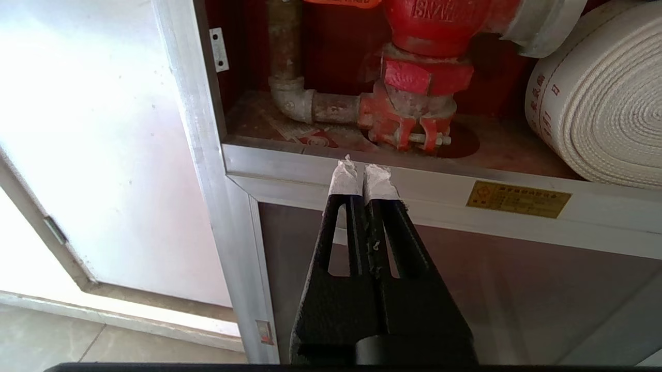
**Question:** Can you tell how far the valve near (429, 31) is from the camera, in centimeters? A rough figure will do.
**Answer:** 29 cm

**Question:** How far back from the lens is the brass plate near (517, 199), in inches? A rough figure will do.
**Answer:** 13 in

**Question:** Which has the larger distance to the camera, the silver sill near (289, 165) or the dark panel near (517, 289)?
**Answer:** The dark panel

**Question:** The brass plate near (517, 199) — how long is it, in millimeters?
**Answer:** 90 mm

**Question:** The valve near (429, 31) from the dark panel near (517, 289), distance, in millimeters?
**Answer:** 326 mm

